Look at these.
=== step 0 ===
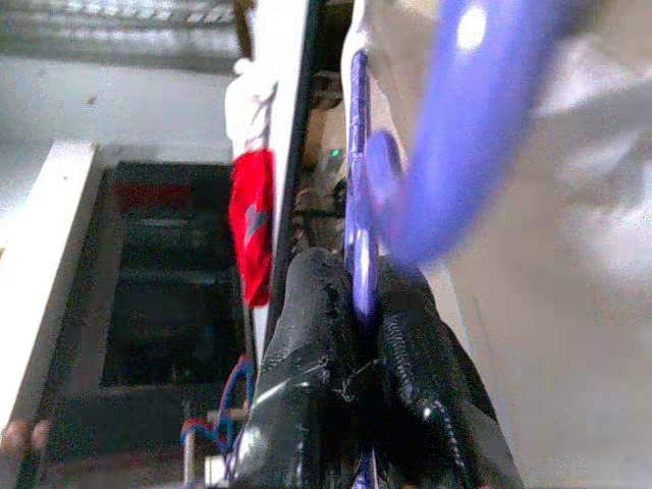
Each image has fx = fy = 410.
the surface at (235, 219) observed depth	86.7 cm
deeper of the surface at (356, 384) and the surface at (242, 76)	The surface at (242, 76)
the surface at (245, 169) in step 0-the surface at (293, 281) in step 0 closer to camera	The surface at (293, 281) in step 0
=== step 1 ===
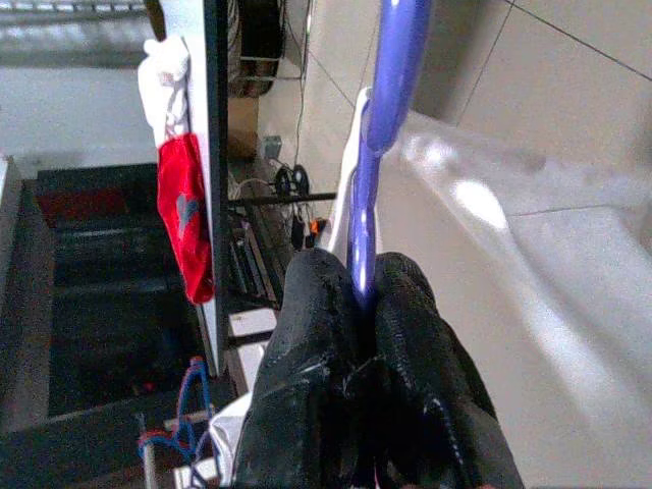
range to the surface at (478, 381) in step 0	6.4 cm
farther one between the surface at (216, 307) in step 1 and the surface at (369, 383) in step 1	The surface at (216, 307) in step 1
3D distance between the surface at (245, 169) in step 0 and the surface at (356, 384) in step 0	82.7 cm
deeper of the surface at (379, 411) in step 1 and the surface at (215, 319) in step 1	The surface at (215, 319) in step 1
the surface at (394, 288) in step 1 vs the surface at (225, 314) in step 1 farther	The surface at (225, 314) in step 1
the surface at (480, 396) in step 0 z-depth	6.2 cm
